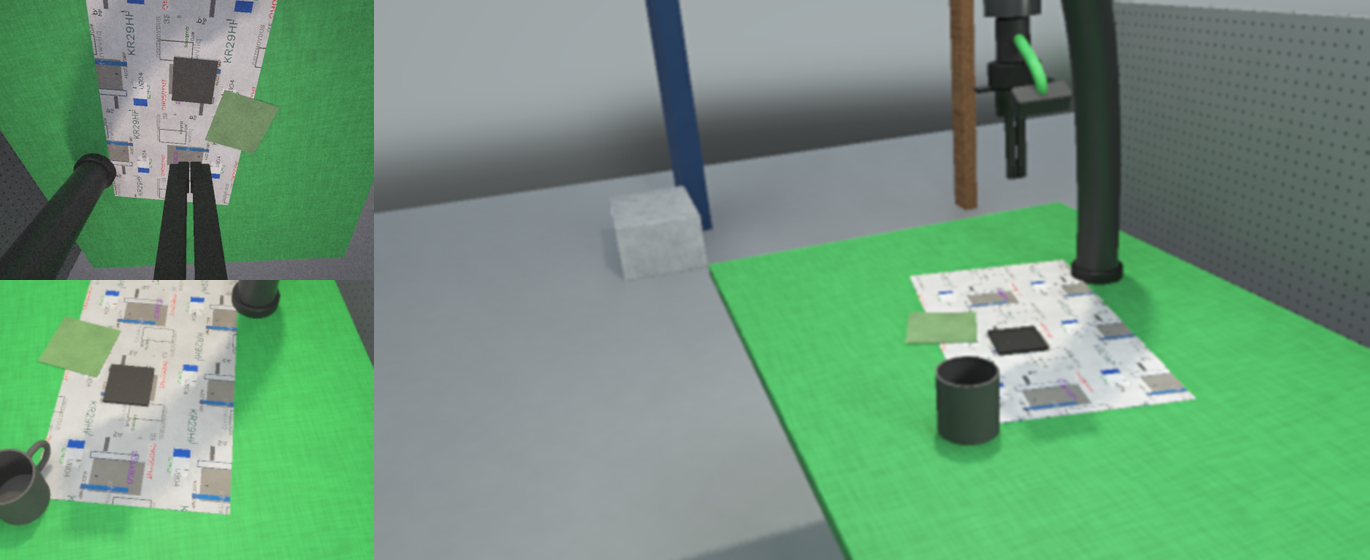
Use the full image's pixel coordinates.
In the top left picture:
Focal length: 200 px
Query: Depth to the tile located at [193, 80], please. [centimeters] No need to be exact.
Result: The tile located at [193, 80] sits about 35 centimeters away.
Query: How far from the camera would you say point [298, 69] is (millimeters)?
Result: Roughly 338 millimeters.
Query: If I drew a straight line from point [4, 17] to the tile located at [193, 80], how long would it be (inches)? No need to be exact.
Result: It comes to 13 inches.
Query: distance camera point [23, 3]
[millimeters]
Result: It's roughly 308 millimeters from the lens.
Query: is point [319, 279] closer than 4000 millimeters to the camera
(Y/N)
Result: Y.
